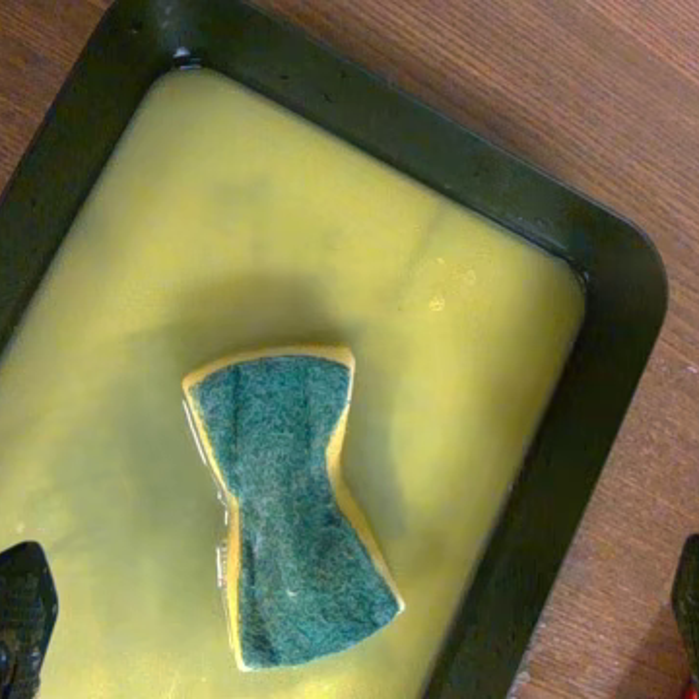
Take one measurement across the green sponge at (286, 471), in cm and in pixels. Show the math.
Real size ~ 9.1 cm
Edge pixels: (262, 351), (323, 654)
Apparent size = sqrt((323 - 262)**2 + (654 - 351)**2) = 309 px
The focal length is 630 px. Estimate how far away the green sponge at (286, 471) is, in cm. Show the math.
Depth = focal length * real size / apparent size = 630 * 9.1 / 309 = 18.6 cm
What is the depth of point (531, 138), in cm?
24.2
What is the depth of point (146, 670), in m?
0.201
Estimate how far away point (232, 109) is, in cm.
21.4
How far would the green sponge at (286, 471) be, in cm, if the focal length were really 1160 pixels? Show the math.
Depth = focal length * real size / apparent size = 1160 * 9.1 / 309 = 34.2 cm
